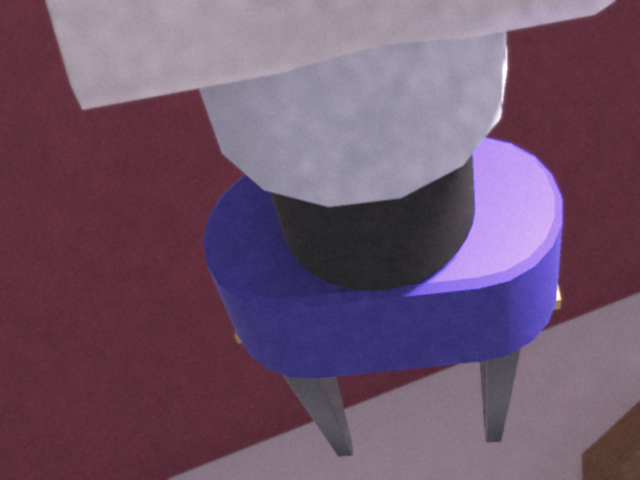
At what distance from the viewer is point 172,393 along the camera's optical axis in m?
2.411

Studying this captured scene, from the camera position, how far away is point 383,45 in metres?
0.173

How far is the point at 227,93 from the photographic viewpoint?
19.3 centimetres

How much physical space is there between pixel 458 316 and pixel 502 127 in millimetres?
2410

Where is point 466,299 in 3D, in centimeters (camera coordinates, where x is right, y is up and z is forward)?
(3.7, -1.5, 25.5)

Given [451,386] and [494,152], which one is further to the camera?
[451,386]

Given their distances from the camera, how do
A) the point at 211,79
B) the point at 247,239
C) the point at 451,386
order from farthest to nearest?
the point at 451,386 > the point at 247,239 > the point at 211,79

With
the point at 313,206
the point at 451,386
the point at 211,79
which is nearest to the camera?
the point at 211,79

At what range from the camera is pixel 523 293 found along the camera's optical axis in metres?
0.260

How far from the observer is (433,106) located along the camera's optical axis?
19.1 centimetres

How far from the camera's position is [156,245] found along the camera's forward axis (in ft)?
7.466

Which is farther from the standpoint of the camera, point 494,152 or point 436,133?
point 494,152

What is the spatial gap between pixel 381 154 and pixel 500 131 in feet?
8.116

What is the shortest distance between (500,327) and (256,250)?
0.225ft

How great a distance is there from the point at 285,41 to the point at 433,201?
0.081 metres

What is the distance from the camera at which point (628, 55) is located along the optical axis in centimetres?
272.8

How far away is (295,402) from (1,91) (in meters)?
1.078

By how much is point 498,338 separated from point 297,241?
0.216 feet

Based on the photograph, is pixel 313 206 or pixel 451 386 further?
pixel 451 386

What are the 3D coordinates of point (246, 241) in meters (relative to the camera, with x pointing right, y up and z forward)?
(-0.020, 0.000, 0.268)

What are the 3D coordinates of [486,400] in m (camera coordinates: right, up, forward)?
(0.056, -0.054, 0.335)

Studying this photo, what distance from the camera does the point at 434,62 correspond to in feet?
0.599

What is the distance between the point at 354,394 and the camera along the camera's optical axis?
2.660 m
